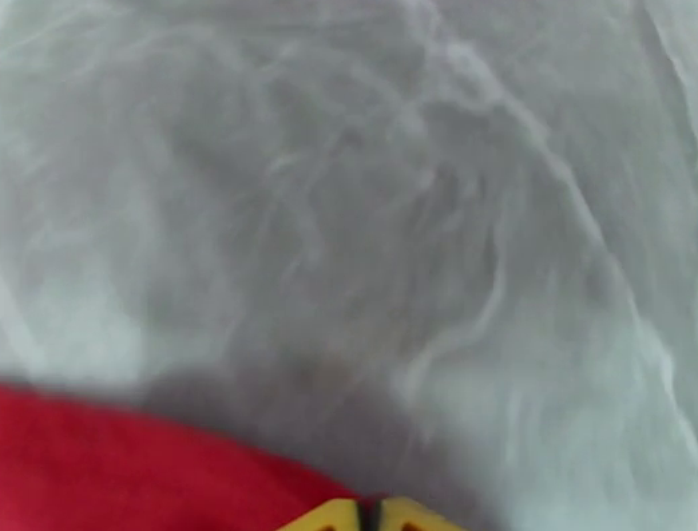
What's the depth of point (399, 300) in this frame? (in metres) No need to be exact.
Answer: 0.12m
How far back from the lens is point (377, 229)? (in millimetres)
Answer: 115mm
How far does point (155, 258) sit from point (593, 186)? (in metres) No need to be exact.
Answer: 0.10m
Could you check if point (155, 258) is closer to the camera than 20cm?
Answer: Yes
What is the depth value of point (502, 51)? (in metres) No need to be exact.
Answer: 0.11m
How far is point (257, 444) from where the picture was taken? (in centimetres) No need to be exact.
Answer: 12cm
